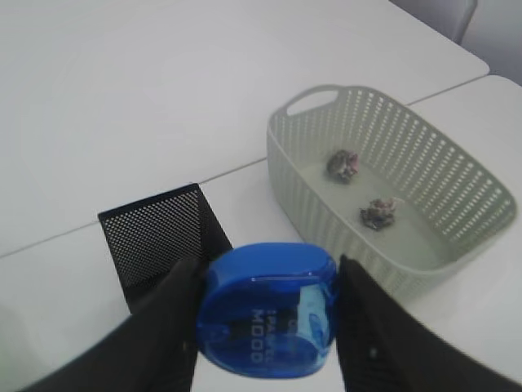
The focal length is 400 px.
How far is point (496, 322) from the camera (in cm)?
36.0
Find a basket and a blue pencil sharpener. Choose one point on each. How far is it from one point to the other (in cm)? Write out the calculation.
Basket: pixel (457, 205), depth ≈ 38.8 cm
Blue pencil sharpener: pixel (265, 307), depth ≈ 10.2 cm
Offset across the image ≈ 18.8 cm
Depth offset = 38.8 - 10.2 = 28.6 cm
Straight-line distance = √(offset across the image² + depth offset²) = √(18.8² + 28.6²) = 34.2 cm
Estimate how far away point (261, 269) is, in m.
0.103
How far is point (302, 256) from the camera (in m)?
0.110
